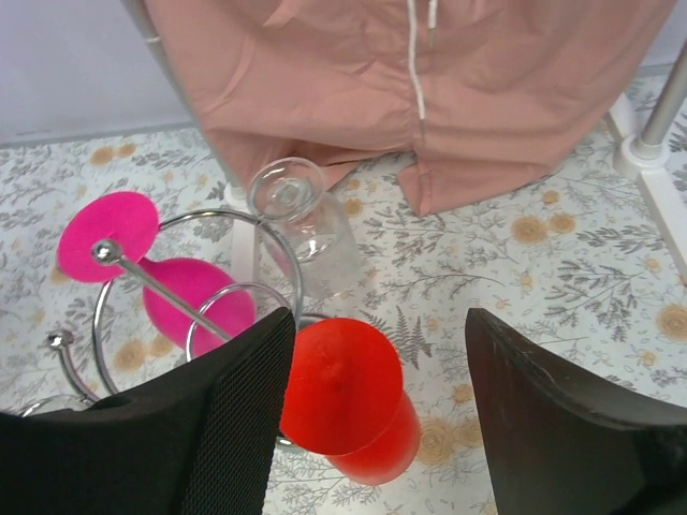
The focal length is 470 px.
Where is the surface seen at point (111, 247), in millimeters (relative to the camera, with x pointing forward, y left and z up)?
(245, 117, 5)

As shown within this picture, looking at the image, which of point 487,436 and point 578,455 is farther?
point 487,436

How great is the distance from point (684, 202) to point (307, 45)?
1.440 ft

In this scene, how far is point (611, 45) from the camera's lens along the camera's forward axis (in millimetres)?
398

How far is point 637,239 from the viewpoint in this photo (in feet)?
1.640

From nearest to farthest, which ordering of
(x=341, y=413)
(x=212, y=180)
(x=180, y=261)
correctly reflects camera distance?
1. (x=341, y=413)
2. (x=180, y=261)
3. (x=212, y=180)

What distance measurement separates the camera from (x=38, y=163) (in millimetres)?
780

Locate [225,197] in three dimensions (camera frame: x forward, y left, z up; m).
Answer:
(0.627, 0.153, 0.078)

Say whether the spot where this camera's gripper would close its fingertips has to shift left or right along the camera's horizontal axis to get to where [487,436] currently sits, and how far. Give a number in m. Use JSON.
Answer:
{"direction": "right", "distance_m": 0.026}

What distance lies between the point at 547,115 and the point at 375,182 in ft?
0.758

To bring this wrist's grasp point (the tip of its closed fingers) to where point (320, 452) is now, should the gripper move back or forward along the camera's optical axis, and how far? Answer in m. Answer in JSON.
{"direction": "forward", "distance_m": 0.086}

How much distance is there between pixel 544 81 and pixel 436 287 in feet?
0.798

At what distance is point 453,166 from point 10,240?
2.093 feet

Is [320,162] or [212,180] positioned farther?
[212,180]

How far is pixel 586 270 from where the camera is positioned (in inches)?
19.52

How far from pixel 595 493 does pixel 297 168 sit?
0.981 feet

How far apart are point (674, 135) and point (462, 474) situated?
19.32 inches

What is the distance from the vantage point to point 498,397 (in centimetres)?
10.5

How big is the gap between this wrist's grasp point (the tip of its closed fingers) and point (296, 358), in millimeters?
123

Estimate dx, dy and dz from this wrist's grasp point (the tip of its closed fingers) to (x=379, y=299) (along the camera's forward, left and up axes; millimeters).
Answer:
(385, -31, -29)

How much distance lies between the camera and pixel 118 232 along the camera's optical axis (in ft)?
1.120

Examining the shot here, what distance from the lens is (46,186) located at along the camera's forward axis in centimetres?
74.9

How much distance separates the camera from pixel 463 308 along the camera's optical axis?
0.507 metres

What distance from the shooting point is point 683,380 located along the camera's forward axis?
0.421 metres

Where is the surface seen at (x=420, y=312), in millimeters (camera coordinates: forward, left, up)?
(516, -87, -62)

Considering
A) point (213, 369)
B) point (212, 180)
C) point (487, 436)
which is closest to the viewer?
point (213, 369)

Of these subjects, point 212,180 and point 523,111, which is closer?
point 523,111
